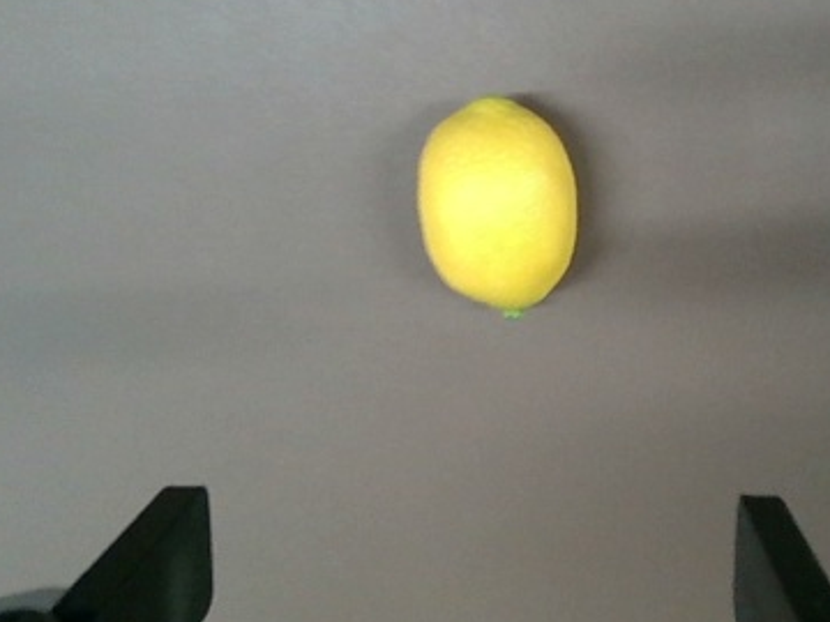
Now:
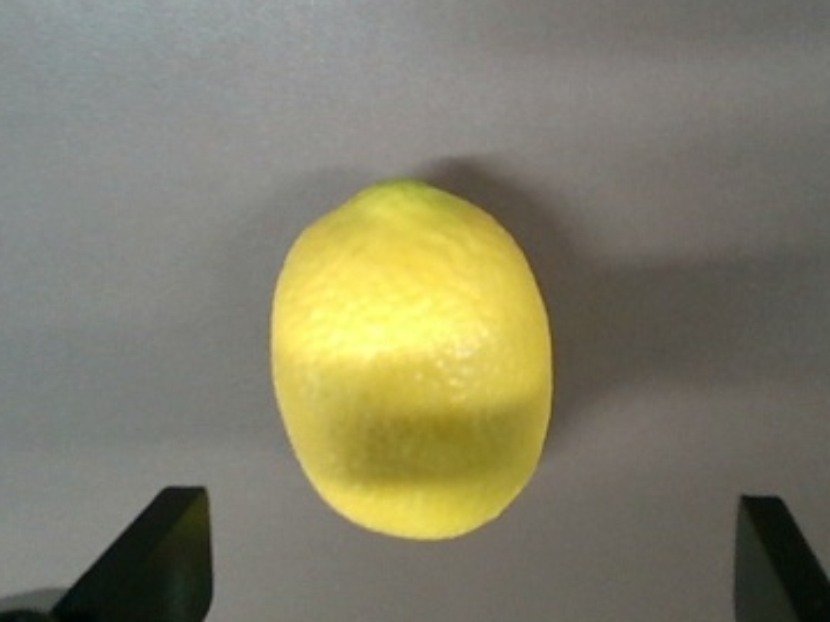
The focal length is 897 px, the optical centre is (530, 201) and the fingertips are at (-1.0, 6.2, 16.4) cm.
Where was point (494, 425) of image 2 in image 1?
[542, 229]
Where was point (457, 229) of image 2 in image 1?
[524, 118]
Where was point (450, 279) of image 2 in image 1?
[519, 142]
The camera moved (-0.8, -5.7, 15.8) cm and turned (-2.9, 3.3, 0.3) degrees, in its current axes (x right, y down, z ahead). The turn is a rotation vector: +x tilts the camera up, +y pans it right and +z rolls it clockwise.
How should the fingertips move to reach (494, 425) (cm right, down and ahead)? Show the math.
In image 1: (542, 229)
Lens distortion: small
With the camera's turn undone = (542, 229) rotated by (2.9, -3.3, -0.3) degrees = (490, 184)
Parallax in y = 184 - 425 = -241 px
Pixels from centre = 184 - 201 = -17 px
Depth = (focal length · move down - pixels from centre · move ahead) / parallax = (897 · (-5.7) - (-17) · 15.8) / (-241) = (-5112.9 - (-268.6)) / (-241) = -4844.3 / (-241) = 20.1 cm
Right of the camera = (x - centre x) · depth / focal length = (494 - 530) · 20.1 / 897 = -0.8 cm
Down from the camera = (y - centre y) · depth / focal length = (425 - 201) · 20.1 / 897 = 5.0 cm
Offset = (right, down, depth) - fingertips = (-0.8, 5.0, 20.1) - (-1.0, 6.2, 16.4) = (0.2, -1.2, 3.7) cm
Would the fingertips close on that exact spot? no
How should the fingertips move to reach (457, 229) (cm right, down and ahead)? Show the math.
In image 1: (524, 118)
Lens distortion: small
With the camera's turn undone = (524, 118) rotated by (2.9, -3.3, -0.3) degrees = (471, 72)
Parallax in y = 72 - 229 = -157 px
Pixels from centre = 72 - 201 = -129 px
Depth = (focal length · move down - pixels from centre · move ahead) / parallax = (897 · (-5.7) - (-129) · 15.8) / (-157) = (-5112.9 - (-2038.2)) / (-157) = -3074.7 / (-157) = 19.6 cm
Right of the camera = (x - centre x) · depth / focal length = (457 - 530) · 19.6 / 897 = -1.6 cm
Down from the camera = (y - centre y) · depth / focal length = (229 - 201) · 19.6 / 897 = 0.6 cm
Offset = (right, down, depth) - fingertips = (-1.6, 0.6, 19.6) - (-1.0, 6.2, 16.4) = (-0.6, -5.6, 3.2) cm
Would the fingertips close on that exact spot? no
